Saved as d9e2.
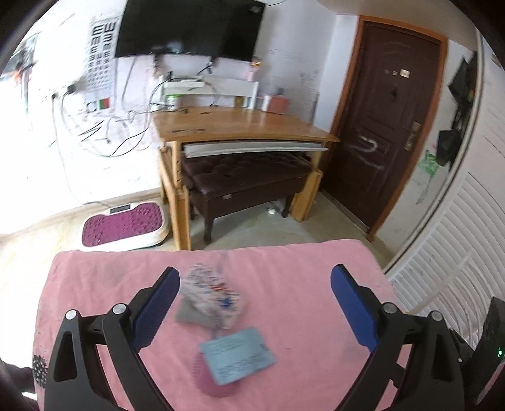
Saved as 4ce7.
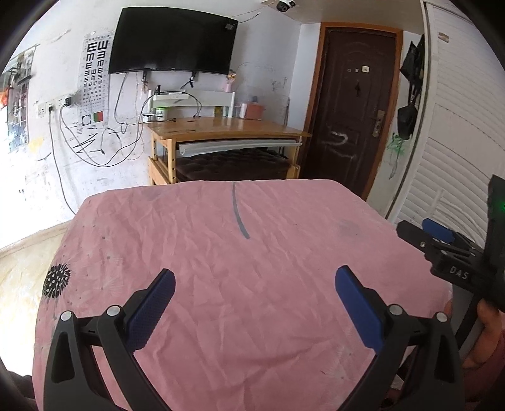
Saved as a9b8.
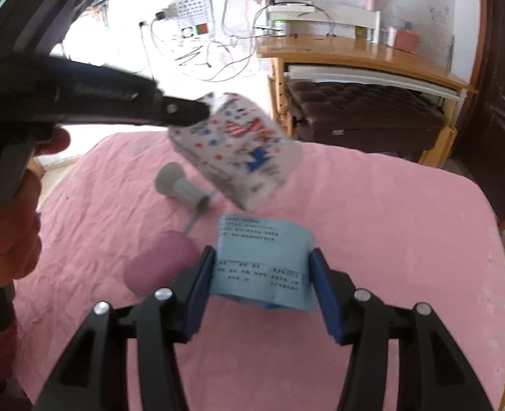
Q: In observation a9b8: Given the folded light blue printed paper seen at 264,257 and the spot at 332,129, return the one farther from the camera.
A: spot at 332,129
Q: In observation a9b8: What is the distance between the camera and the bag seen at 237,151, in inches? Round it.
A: 5
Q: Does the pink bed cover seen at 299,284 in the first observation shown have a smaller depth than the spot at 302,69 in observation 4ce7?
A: yes
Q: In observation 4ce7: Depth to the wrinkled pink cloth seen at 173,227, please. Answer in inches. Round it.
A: 9
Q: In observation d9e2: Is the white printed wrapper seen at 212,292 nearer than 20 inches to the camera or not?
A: yes
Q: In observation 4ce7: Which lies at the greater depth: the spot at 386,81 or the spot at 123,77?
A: spot at 386,81
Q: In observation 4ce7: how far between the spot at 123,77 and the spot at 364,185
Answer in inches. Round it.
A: 87
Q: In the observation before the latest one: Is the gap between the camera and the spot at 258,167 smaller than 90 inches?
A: yes
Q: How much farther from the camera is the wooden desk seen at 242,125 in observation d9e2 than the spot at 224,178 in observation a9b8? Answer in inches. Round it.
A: 32
